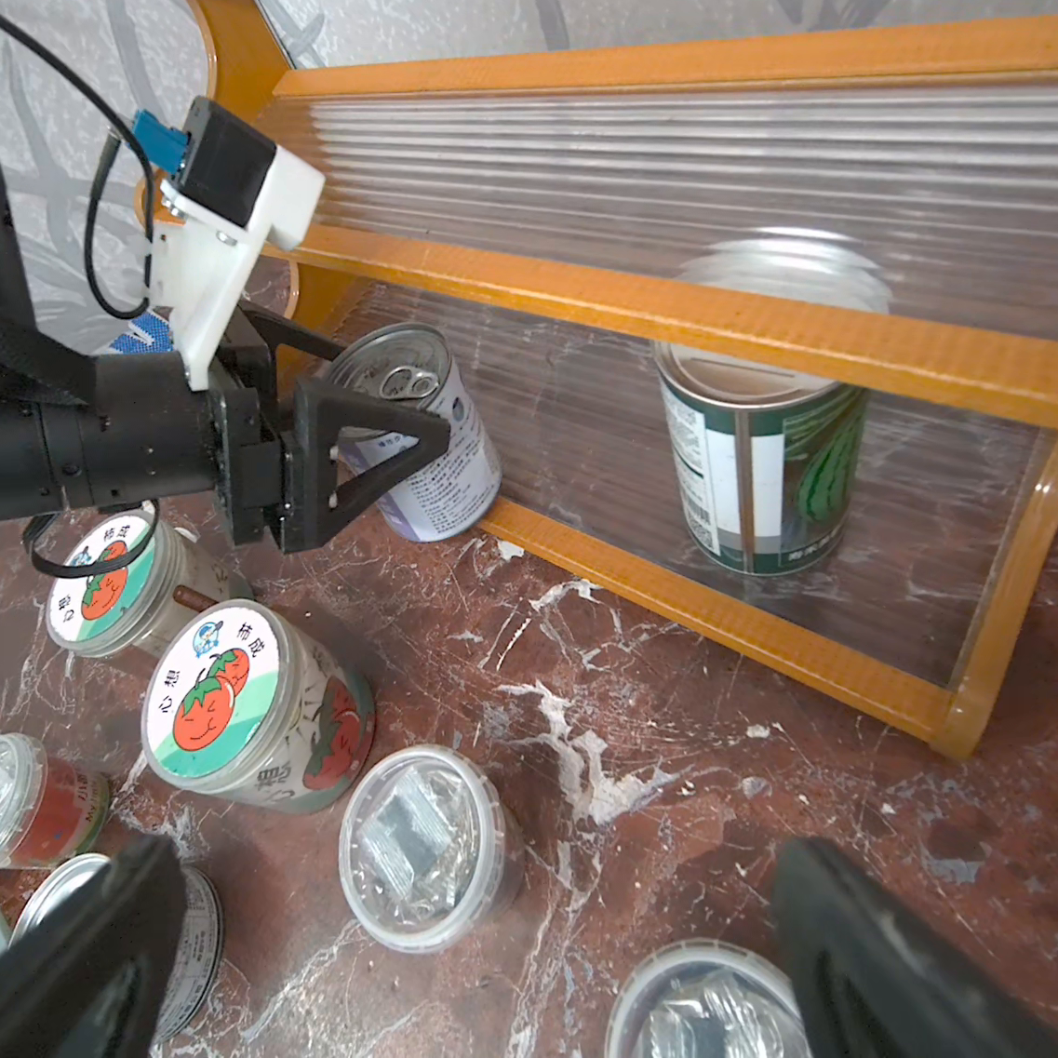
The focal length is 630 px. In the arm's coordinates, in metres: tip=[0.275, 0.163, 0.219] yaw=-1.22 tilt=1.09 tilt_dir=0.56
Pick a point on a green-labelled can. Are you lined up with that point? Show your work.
Green-labelled can: pixel (765, 427)
Where the gripper would land, going straight down: (668, 921)
Error right in the picture: about 0.069 m
Error up in the picture: about 0.126 m
Picture right, in the arm's axes = (cos(yaw), sin(yaw)) = (cos(-1.22), sin(-1.22)) = (0.344, -0.939)
Picture up, in the arm's axes = (-sin(yaw), cos(yaw)) = (0.939, 0.344)
Move = error right * picture right + error up * picture up = 0.069 * (0.344, -0.939) + 0.126 * (0.939, 0.344) = (0.142, -0.021) m
Goal = tip + move = (0.275, 0.163) + (0.142, -0.021) = (0.417, 0.142) m
Length of the move = sqrt(0.142^2 + (-0.021)^2) = 0.144 m
Lined up (within 0.02 m)? 0.144 >= 0.02, so no
